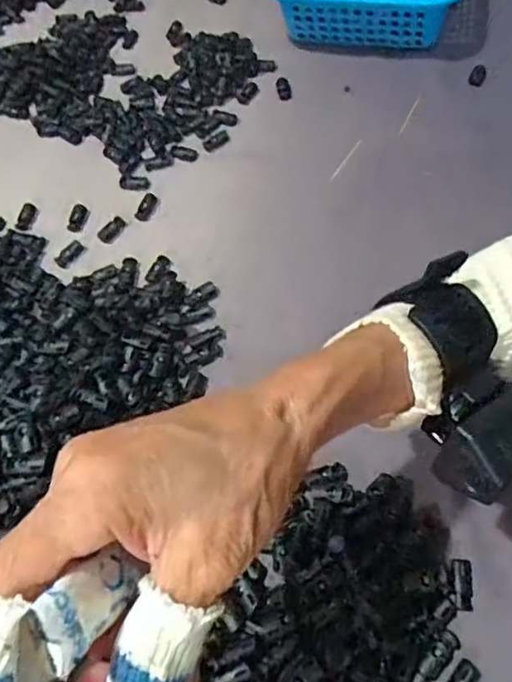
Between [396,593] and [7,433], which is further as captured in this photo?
[7,433]

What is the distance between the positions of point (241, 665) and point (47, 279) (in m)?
0.342

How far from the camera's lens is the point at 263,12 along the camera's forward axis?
0.661m

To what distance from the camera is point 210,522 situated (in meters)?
0.186

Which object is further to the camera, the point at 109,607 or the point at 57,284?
the point at 57,284

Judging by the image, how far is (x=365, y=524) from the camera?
0.390 metres

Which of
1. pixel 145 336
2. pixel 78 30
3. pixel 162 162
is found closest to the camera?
pixel 145 336

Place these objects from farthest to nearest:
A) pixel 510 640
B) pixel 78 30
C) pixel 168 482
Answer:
1. pixel 78 30
2. pixel 510 640
3. pixel 168 482

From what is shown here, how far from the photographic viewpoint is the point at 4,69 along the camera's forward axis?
2.198 ft

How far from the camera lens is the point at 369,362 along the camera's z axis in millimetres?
233

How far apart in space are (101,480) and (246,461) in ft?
0.148

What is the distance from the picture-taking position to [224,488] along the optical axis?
7.49 inches

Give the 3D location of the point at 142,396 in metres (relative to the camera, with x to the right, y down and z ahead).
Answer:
(-0.082, 0.039, 0.445)

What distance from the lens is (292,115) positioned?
0.606 m

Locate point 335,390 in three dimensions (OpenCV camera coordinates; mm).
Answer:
(31, 18, 223)

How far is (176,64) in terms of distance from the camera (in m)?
0.643

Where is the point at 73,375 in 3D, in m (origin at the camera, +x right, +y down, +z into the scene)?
(-0.133, 0.023, 0.447)

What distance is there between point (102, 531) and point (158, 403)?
276 mm

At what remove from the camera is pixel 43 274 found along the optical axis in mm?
531

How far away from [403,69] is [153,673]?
613mm

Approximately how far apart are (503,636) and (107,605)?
0.274 m

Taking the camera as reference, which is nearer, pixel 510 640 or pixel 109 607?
pixel 109 607

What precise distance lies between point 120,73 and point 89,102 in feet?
0.178
